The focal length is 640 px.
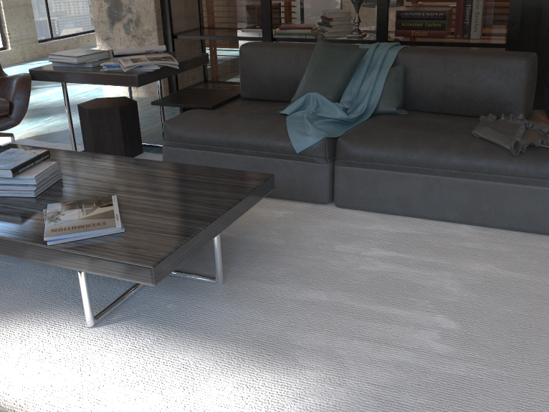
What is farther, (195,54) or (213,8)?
(213,8)

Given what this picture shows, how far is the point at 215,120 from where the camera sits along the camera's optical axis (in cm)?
337

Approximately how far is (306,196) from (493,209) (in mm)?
901

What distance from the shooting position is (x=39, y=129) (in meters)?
4.79

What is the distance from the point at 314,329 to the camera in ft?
7.07

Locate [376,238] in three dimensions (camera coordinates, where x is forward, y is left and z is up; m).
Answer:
(2.79, -0.45, -0.14)

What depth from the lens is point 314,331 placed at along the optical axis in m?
2.15

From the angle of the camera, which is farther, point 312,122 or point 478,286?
point 312,122

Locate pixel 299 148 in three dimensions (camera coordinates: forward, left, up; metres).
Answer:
(3.11, -0.12, 0.28)

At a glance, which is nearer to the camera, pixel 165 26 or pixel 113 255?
pixel 113 255

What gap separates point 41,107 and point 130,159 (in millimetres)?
2888

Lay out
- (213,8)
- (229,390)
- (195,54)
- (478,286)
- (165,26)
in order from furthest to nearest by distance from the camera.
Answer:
(213,8), (165,26), (195,54), (478,286), (229,390)

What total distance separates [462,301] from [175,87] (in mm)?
3945

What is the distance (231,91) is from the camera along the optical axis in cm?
394

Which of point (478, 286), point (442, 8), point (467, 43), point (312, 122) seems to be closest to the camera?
point (478, 286)

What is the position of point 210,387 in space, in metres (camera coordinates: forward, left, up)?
(1.90, 0.19, -0.54)

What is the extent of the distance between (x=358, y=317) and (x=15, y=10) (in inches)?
275

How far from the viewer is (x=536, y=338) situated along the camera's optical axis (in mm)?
2052

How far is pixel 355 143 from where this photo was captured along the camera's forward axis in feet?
9.83

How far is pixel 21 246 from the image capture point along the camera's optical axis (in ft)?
7.11

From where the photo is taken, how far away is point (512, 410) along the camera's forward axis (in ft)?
5.74

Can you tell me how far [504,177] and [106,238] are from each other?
5.55 ft

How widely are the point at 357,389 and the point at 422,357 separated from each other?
26 cm
